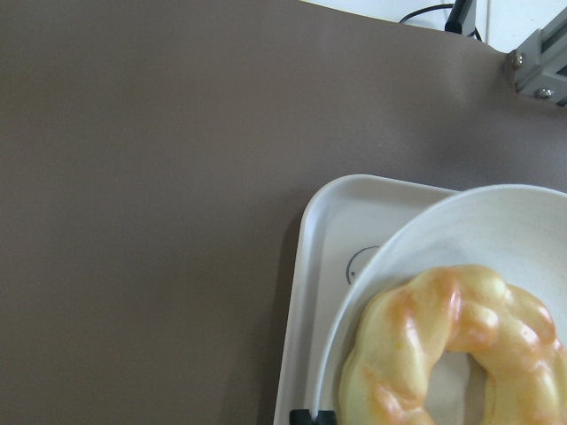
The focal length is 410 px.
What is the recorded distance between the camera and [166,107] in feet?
0.787

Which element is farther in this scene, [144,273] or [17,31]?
[17,31]

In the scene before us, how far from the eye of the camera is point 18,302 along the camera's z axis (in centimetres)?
20.3

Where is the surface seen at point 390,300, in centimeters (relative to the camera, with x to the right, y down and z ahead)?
(3.9, 3.2, 15.3)

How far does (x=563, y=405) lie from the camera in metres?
0.157

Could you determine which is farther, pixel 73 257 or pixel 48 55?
pixel 48 55

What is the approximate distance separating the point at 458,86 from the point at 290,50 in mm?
113

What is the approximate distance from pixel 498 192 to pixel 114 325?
0.190m

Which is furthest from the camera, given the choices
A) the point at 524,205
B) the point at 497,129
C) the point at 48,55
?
the point at 497,129

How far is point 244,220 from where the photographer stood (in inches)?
8.99

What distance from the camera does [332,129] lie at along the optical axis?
0.820 feet

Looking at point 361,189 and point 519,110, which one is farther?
point 519,110

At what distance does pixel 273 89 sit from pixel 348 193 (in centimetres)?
8.0

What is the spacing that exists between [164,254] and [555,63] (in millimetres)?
253

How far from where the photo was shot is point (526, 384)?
0.161m

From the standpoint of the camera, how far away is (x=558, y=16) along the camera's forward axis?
239mm

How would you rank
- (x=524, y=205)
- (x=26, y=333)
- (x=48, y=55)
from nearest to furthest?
1. (x=524, y=205)
2. (x=26, y=333)
3. (x=48, y=55)

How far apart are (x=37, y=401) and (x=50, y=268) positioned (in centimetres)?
6.3

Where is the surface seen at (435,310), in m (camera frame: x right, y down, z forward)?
(0.055, 0.034, 0.149)

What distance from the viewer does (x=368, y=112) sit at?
256mm

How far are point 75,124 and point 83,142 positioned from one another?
1.2cm

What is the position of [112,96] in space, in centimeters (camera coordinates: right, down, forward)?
(-9.8, -6.9, 23.7)

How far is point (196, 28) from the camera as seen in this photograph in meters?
0.256
